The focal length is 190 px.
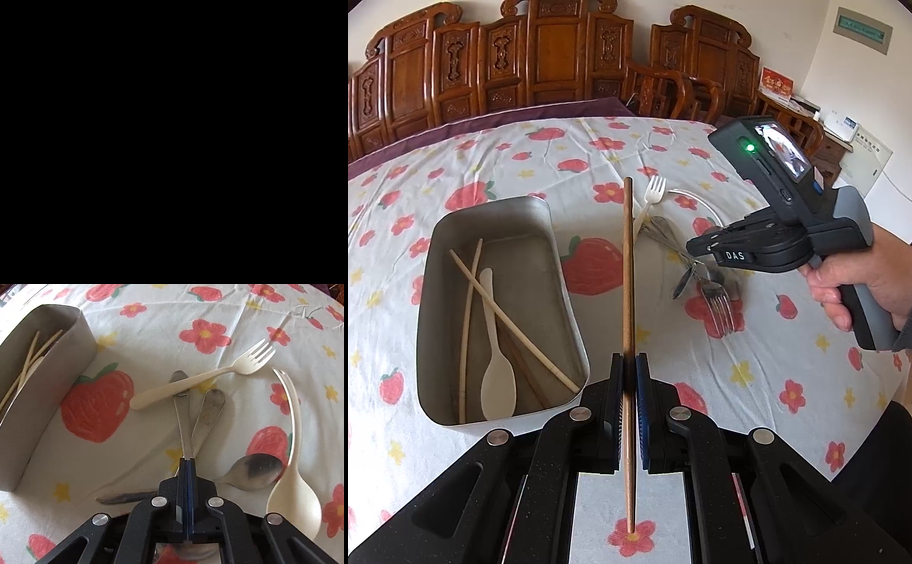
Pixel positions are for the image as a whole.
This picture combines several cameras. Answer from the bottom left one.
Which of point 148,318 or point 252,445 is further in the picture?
point 148,318

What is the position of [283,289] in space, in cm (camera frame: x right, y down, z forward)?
(20.8, -25.9, 24.2)

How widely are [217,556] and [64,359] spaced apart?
214 mm

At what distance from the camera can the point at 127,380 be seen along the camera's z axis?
17.4cm

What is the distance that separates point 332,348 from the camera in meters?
0.187

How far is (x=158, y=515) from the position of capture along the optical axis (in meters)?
0.077

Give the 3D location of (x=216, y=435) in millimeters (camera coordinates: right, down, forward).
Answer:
(36, 10, 152)

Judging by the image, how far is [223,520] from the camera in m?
0.069

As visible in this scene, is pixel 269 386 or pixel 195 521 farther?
pixel 269 386

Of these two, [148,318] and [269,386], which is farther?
[148,318]

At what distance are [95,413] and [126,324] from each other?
0.121 metres

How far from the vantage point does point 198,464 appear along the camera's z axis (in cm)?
14.4

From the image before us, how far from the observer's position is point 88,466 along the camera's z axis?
14.8 centimetres

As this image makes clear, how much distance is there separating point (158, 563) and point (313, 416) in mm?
201

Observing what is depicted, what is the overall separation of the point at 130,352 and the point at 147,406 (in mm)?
69

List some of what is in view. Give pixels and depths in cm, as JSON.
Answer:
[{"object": "dark utensil handle", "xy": [127, 496], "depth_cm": 13.8}, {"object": "cream plastic fork", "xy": [193, 381], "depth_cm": 16.6}, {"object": "tray", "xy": [45, 402], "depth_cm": 14.8}, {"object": "cream spoon-fork", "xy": [294, 456], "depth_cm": 13.0}, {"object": "metal spoon", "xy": [183, 411], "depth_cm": 15.9}]

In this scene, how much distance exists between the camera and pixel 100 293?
242mm

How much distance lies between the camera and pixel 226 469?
5.59 inches
